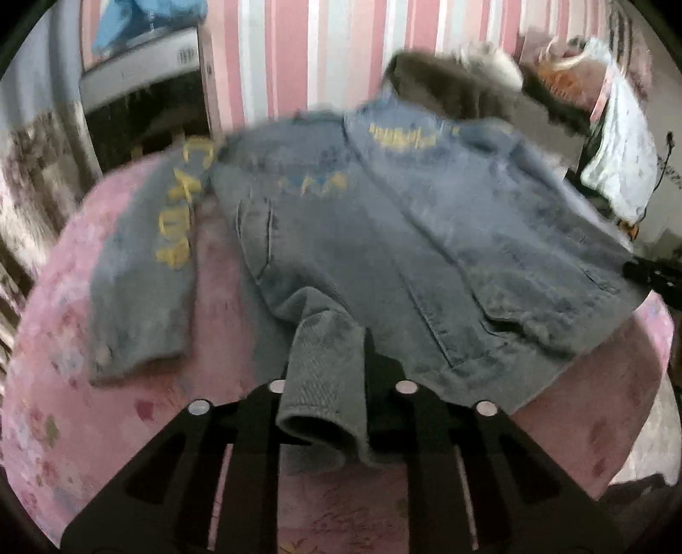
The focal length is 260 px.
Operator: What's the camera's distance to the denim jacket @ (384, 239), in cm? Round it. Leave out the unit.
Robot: 23
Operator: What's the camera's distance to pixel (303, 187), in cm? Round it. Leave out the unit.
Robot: 29
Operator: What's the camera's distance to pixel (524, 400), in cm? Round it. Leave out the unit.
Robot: 12
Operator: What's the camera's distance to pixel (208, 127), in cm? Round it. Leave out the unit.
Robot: 55
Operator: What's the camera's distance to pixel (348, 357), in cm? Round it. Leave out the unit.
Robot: 9
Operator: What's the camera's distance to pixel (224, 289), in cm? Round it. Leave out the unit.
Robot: 20
